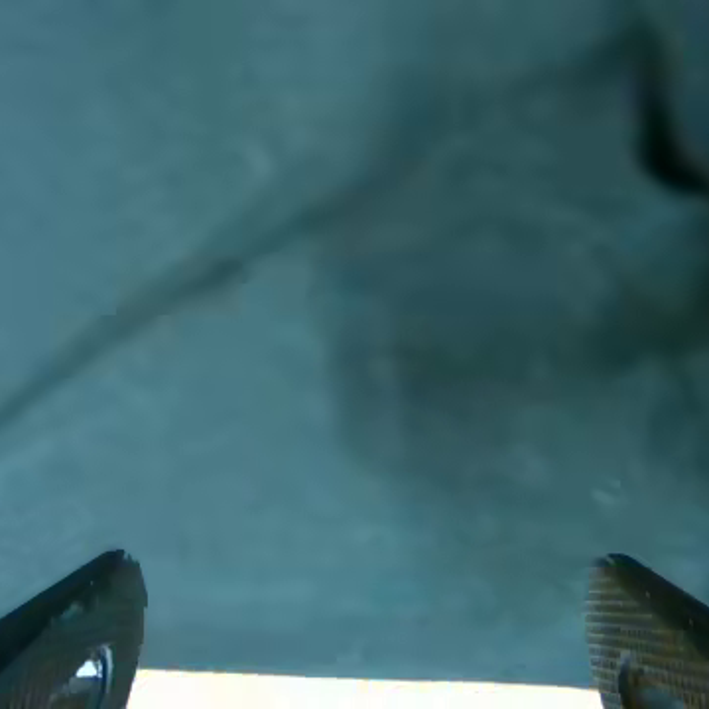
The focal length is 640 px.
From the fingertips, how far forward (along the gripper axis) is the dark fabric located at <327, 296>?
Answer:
Still 55 millimetres.
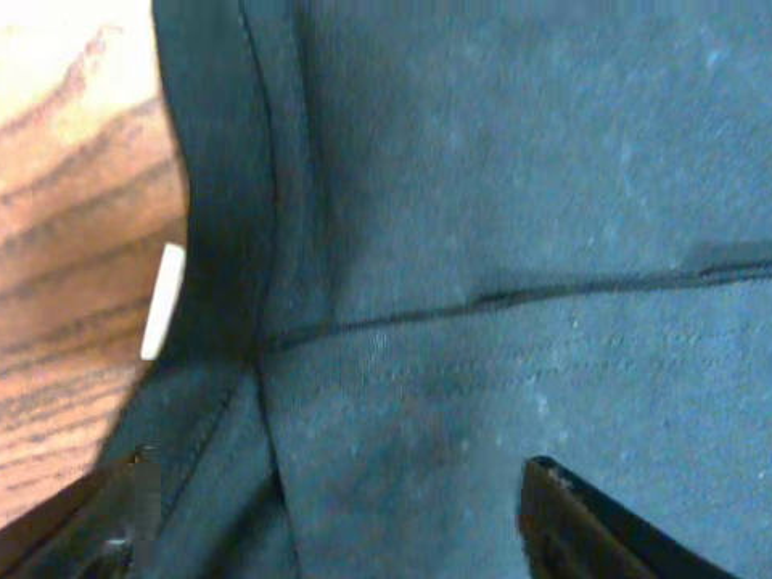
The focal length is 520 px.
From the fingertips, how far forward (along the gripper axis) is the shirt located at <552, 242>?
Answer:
Still 48 millimetres.
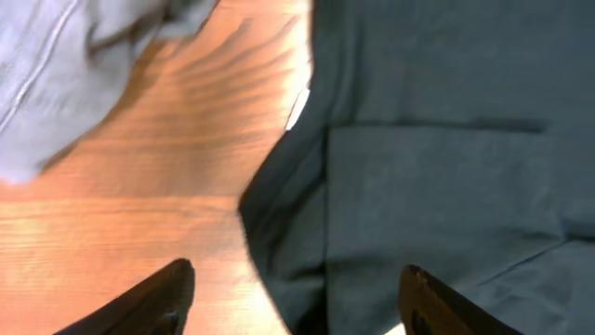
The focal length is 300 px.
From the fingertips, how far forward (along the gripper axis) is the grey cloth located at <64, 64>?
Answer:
Still 62 millimetres.
